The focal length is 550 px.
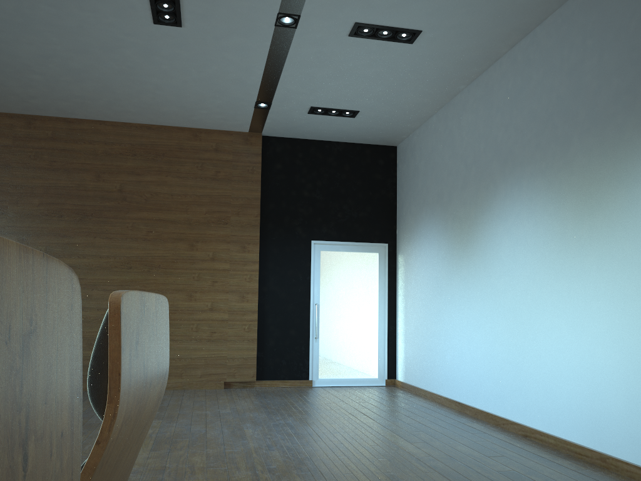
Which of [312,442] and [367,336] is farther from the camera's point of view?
[367,336]

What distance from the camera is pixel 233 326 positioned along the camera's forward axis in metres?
7.88

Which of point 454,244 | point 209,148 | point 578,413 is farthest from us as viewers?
point 209,148

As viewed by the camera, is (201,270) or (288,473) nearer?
(288,473)

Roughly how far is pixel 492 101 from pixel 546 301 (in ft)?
7.48

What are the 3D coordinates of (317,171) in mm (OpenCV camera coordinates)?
(-52, -1430, 8418)

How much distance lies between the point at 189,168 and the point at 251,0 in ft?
11.7

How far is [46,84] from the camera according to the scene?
6.52 m

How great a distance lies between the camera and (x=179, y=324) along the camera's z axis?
7735mm

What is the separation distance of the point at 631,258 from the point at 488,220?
2.06 meters

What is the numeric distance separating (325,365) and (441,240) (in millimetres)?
2630

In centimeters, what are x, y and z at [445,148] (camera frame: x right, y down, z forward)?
(156, -148, 694)

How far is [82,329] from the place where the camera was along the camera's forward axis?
7471mm

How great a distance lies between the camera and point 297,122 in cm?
770

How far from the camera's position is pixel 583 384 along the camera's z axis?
4295 mm

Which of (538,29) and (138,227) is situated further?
(138,227)

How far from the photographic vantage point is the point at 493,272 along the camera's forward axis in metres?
5.68

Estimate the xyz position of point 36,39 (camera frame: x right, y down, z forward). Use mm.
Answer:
(-2786, -2220, 5442)

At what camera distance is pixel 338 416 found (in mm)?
5872

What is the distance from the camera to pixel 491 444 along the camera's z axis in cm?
467

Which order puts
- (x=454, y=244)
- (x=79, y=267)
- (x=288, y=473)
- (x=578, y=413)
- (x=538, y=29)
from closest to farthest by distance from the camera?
(x=288, y=473), (x=578, y=413), (x=538, y=29), (x=454, y=244), (x=79, y=267)

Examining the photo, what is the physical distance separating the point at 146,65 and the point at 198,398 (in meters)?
3.95

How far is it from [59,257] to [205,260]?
1.93 metres
